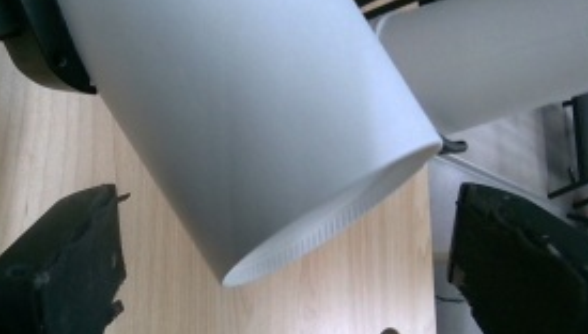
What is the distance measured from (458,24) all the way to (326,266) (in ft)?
0.668

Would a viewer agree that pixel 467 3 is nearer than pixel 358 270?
Yes

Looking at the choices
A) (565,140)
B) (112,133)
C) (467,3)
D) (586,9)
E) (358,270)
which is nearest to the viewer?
(586,9)

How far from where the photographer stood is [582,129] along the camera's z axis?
3079mm

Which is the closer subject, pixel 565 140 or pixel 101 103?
pixel 101 103

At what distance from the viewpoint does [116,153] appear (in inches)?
9.60

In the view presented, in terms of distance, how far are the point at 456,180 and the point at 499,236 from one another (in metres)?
2.143

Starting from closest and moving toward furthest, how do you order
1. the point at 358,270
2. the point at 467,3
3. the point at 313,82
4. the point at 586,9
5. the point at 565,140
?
the point at 313,82 → the point at 586,9 → the point at 467,3 → the point at 358,270 → the point at 565,140

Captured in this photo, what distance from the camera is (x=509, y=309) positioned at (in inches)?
3.22

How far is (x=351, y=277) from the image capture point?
381 mm

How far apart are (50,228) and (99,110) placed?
0.609ft

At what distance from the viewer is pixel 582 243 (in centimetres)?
7.5

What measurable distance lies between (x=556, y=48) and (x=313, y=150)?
0.533 ft

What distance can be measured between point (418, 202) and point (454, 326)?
165.8 cm

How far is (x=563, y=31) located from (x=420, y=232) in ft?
0.993

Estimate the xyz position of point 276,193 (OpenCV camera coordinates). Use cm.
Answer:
(-0.3, 0.4, 7.7)

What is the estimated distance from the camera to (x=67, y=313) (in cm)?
6.5

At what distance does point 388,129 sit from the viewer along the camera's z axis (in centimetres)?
8.0

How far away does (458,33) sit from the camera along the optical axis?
21.8cm

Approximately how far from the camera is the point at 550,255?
7.3cm

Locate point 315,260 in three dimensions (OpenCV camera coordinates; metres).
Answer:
(0.015, 0.070, 0.350)

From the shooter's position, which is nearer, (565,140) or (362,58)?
(362,58)

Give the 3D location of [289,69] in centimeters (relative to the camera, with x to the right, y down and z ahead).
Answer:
(-0.1, -1.6, 8.0)
